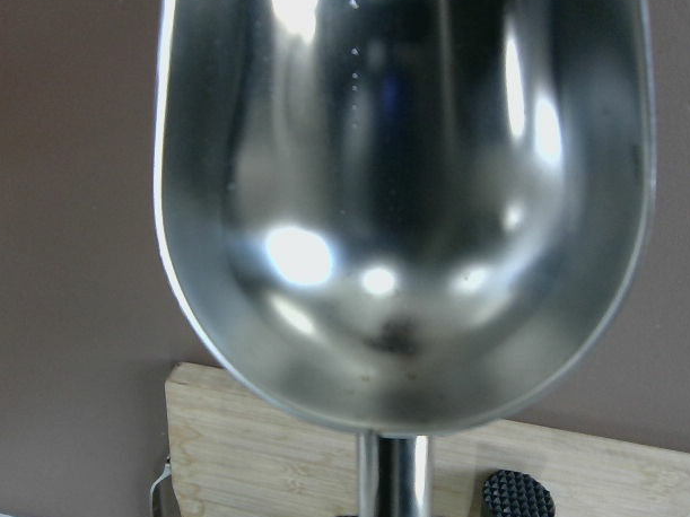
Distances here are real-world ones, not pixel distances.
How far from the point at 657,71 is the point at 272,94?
14.0 centimetres

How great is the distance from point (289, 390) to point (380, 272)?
0.127ft

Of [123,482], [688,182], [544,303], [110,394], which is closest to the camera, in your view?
[544,303]

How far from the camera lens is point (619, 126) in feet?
0.447

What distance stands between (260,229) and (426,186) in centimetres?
4.6

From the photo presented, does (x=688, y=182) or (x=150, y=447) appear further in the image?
(x=150, y=447)

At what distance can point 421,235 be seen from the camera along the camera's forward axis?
13.8 centimetres

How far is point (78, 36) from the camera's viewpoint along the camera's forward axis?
0.708ft

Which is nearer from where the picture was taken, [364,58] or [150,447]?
[364,58]

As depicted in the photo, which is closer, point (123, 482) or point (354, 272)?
point (354, 272)

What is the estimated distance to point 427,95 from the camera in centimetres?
13.8

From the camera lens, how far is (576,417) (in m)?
0.251

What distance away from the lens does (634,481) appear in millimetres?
243

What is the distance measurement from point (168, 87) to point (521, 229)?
0.100 meters

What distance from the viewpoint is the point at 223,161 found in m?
0.140

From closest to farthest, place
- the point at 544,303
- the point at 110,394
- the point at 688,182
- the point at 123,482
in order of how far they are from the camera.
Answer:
1. the point at 544,303
2. the point at 688,182
3. the point at 110,394
4. the point at 123,482

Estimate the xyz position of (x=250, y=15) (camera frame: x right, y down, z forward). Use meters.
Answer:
(-0.025, -0.063, 0.135)

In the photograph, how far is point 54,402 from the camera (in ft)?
1.018

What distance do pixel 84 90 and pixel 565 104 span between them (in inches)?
7.65

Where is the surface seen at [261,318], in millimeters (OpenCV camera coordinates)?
(-21, 15, 132)

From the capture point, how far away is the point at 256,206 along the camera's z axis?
140mm

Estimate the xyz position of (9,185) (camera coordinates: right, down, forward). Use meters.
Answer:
(-0.162, -0.035, 0.252)

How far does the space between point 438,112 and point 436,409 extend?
7.6 centimetres
